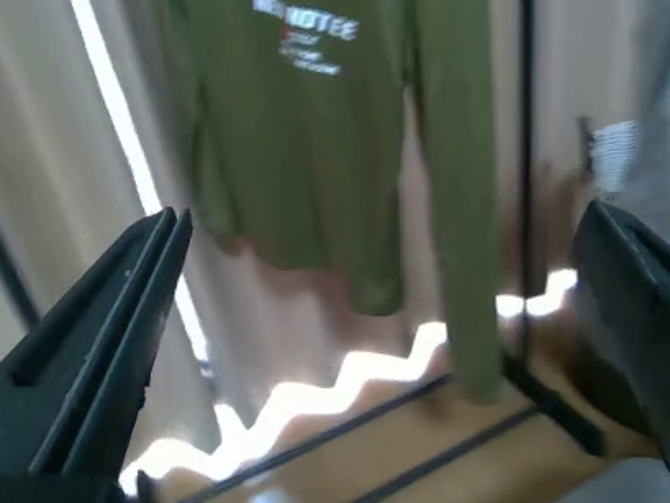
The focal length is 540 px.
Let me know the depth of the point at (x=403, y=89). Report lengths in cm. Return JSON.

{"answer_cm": 56.3}

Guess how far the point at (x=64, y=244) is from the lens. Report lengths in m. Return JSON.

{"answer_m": 0.832}

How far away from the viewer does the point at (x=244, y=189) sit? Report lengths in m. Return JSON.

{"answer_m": 0.794}

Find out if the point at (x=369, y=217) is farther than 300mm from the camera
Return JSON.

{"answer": true}

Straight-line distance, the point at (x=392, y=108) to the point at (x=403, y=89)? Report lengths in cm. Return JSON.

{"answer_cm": 2.4}

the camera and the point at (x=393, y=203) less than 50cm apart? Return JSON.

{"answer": false}

